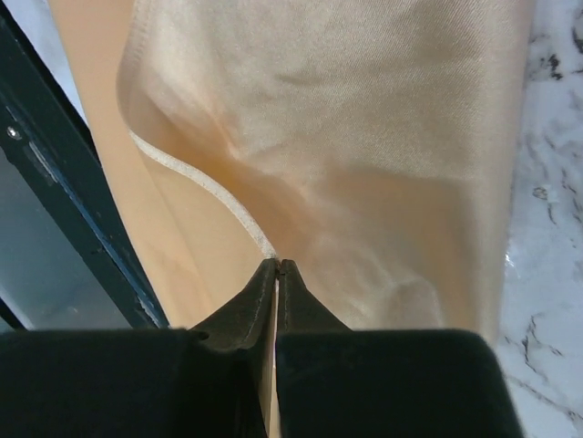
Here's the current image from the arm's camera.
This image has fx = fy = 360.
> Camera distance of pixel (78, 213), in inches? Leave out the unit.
11.5
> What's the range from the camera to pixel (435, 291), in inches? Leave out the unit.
5.7
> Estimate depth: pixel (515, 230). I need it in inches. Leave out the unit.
4.8
